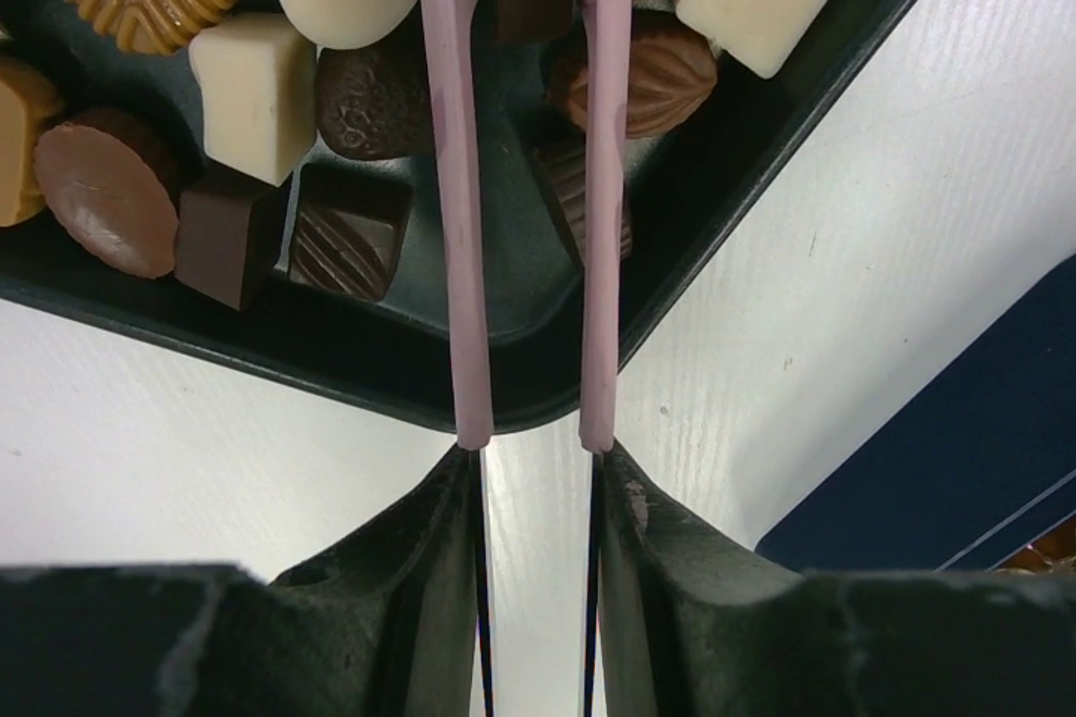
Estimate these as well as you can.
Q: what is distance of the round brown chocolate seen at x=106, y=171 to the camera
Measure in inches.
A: 5.1 inches
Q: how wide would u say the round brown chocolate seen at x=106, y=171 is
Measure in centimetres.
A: 2.7 centimetres
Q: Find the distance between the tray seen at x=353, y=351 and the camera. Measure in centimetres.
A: 17.1 centimetres
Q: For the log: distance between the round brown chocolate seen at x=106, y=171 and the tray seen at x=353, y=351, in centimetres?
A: 6.7 centimetres
